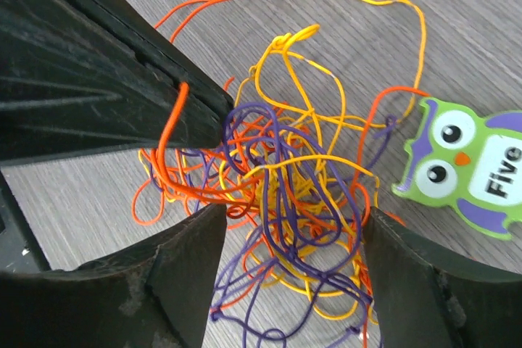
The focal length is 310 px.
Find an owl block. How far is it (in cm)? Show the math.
Position in the image: (488, 170)
Edge pixels: (473, 228), (514, 110)
Span in pixels = sqrt((514 - 473)**2 + (228 - 110)**2) = 125 px
Physical span ~ 5.2 cm
Distance = focal length * physical span / span in pixels = 310 * 5.2 / 125 = 12.9 cm
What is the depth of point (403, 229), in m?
0.109
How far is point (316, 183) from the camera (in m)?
0.152
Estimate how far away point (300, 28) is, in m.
0.184
